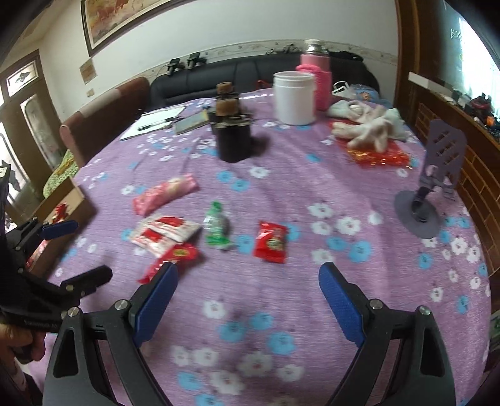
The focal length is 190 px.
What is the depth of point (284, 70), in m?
1.066
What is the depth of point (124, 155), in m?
0.399
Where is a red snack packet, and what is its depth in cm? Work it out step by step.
Location: (269, 241)
Endpoints: (255, 239), (284, 244)
Apparent size = √((284 - 255)² + (244 - 239)²) = 29 px
Physical size ≈ 2.8 cm
Distance from the camera = focal length · physical size / apparent size = 190 · 2.8 / 29 = 18.3 cm
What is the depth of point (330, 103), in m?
0.389
